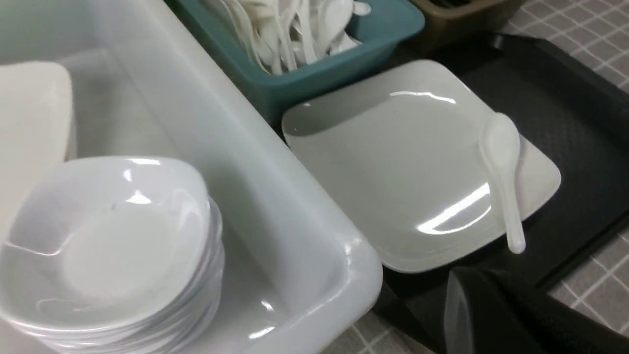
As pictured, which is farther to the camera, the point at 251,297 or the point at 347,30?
the point at 347,30

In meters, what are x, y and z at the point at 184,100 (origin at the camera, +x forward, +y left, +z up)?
(0.392, 0.116, 0.073)

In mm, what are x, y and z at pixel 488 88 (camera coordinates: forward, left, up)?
(555, -214, 118)

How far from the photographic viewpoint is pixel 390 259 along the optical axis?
0.410 meters

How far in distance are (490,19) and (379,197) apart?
1.052 feet

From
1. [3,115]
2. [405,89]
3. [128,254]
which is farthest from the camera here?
[405,89]

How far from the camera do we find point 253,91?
0.468 meters

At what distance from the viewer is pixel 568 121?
0.528 meters

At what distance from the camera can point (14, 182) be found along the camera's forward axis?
0.401 m

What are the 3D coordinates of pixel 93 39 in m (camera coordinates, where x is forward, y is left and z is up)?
(0.555, 0.277, 0.178)

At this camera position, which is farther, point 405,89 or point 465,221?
point 405,89

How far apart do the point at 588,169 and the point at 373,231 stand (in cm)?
25.5

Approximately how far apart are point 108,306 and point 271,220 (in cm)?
12.2

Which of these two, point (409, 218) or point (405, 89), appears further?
point (405, 89)

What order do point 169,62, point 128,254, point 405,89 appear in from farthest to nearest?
point 405,89 → point 169,62 → point 128,254

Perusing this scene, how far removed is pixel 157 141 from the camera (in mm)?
482

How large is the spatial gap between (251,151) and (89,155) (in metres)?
0.242

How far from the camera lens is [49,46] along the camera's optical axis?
0.532 meters

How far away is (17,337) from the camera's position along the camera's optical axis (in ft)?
1.166

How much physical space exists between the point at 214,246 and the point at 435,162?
11.00 inches

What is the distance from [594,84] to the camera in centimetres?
55.2

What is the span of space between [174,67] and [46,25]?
247mm

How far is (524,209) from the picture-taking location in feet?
1.467
